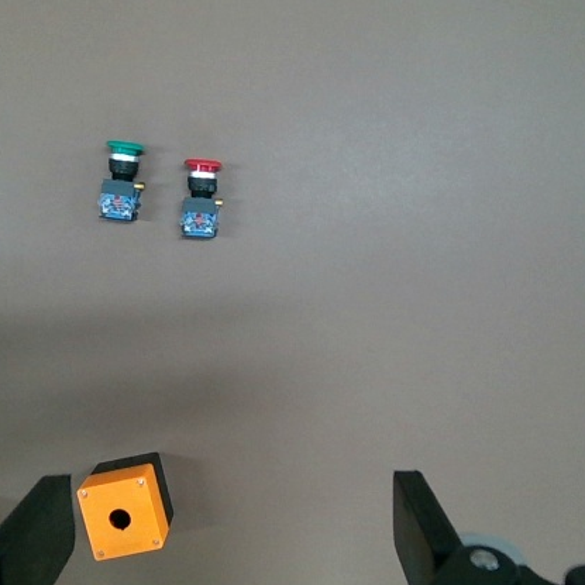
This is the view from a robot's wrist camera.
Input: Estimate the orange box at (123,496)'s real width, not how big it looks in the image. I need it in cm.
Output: Something like 9 cm.
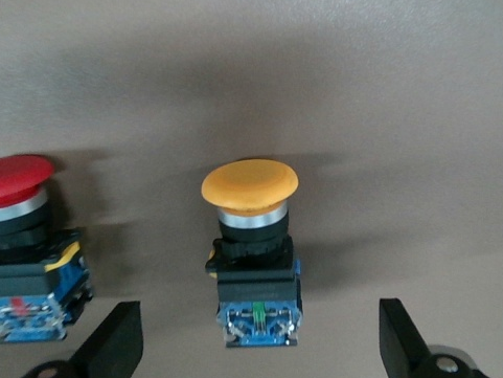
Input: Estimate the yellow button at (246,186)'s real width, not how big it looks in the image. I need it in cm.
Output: Something like 4 cm.
